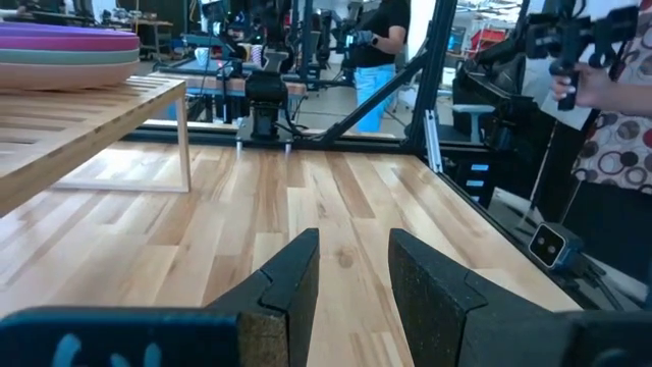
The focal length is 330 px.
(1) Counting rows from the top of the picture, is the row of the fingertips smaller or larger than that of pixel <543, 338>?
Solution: smaller
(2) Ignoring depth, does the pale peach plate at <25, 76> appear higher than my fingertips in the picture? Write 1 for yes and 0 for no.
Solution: 1
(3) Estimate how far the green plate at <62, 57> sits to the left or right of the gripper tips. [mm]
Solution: 250 to the left
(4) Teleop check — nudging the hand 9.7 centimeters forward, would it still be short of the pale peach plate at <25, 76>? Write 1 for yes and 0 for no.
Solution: 1
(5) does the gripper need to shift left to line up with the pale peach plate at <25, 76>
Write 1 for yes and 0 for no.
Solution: 1
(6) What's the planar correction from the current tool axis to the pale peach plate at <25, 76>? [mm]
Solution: 275 to the left and 48 up
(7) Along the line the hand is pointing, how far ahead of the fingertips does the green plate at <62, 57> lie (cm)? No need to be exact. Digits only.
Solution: 22
